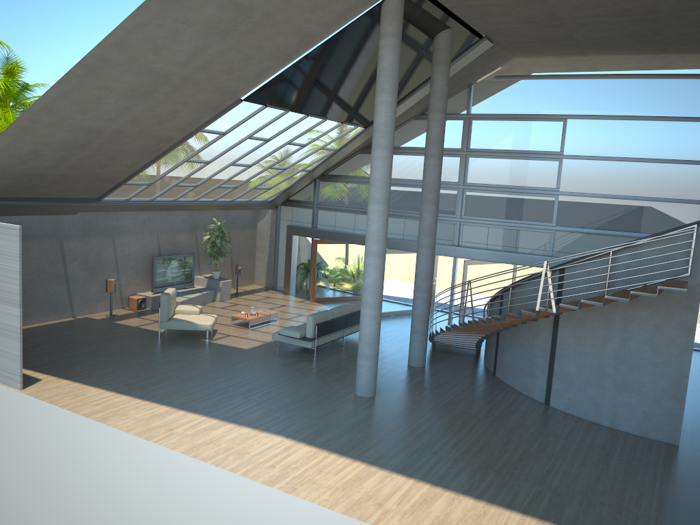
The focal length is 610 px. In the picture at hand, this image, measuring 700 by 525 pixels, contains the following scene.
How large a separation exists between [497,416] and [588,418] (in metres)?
1.60

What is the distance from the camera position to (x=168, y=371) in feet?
38.0

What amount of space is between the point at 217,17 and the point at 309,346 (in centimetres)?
692

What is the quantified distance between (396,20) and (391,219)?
7.89m

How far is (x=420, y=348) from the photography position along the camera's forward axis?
12.8 m

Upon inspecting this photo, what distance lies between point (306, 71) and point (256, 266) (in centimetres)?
1067

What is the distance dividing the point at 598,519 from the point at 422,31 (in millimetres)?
8861

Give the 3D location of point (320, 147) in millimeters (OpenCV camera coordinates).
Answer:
(-795, -3062, 16210)

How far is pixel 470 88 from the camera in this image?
51.9 ft

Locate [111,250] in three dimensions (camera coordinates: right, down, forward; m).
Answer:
(-6.26, -0.31, 15.89)

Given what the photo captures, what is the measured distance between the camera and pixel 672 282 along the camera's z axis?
8.96 metres

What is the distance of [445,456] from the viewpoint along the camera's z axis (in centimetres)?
871

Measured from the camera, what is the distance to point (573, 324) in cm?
1059

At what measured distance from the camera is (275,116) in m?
13.0

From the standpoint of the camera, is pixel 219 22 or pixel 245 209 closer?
pixel 219 22

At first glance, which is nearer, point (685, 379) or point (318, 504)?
point (318, 504)

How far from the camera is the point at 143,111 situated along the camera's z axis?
10.8 meters

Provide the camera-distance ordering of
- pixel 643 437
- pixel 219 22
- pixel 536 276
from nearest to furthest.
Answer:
pixel 219 22 → pixel 643 437 → pixel 536 276

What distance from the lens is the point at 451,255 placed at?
53.2 ft

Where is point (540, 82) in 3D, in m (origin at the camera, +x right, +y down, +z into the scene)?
(4.73, -4.47, 15.06)

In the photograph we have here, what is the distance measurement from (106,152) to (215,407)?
5.52 meters

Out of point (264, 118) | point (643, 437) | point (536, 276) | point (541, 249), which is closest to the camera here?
point (643, 437)

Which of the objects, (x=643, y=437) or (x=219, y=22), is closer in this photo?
(x=219, y=22)
